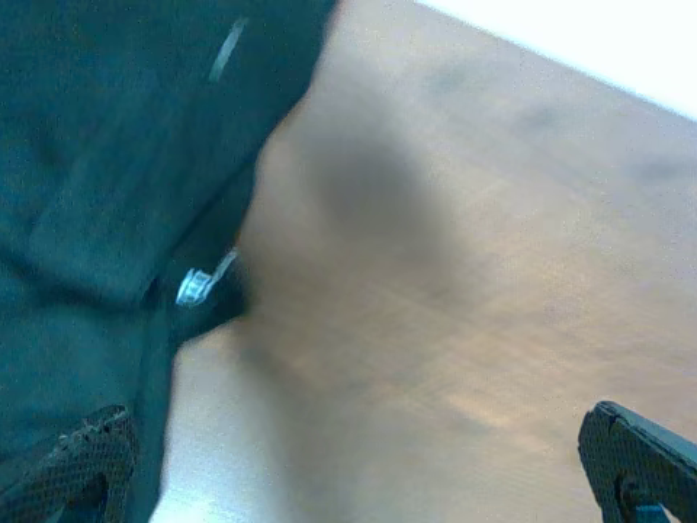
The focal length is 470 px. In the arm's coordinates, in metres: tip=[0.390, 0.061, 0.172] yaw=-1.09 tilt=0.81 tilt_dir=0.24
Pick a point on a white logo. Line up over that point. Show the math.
White logo: pixel (198, 284)
Spot straight below the gripper: (277, 422)
Error right in the picture ≈ -0.051 m
Error up in the picture ≈ 0.076 m
Picture right, in the arm's axes = (cos(yaw), sin(yaw)) = (cos(-1.09), sin(-1.09)) = (0.462, -0.887)
Picture up, in the arm's axes = (-sin(yaw), cos(yaw)) = (0.887, 0.462)
Move = error right * picture right + error up * picture up = -0.051 * (0.462, -0.887) + 0.076 * (0.887, 0.462) = (0.044, 0.080) m
Target = tip + move = (0.390, 0.061) + (0.044, 0.080) = (0.434, 0.141) m
Distance to move = sqrt(0.044^2 + 0.080^2) = 0.091 m
Lined up before moving (within 0.02 m)? 0.091 >= 0.02, so no
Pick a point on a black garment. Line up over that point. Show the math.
Black garment: pixel (87, 109)
Spot straight below the gripper: (277, 422)
Error right in the picture ≈ -0.123 m
Error up in the picture ≈ 0.173 m
Picture right, in the arm's axes = (cos(yaw), sin(yaw)) = (cos(-1.09), sin(-1.09)) = (0.462, -0.887)
Picture up, in the arm's axes = (-sin(yaw), cos(yaw)) = (0.887, 0.462)
Move = error right * picture right + error up * picture up = -0.123 * (0.462, -0.887) + 0.173 * (0.887, 0.462) = (0.097, 0.189) m
Target = tip + move = (0.390, 0.061) + (0.097, 0.189) = (0.487, 0.250) m
Distance to move = sqrt(0.097^2 + 0.189^2) = 0.212 m
Lined up before moving (within 0.02 m)? 0.212 >= 0.02, so no
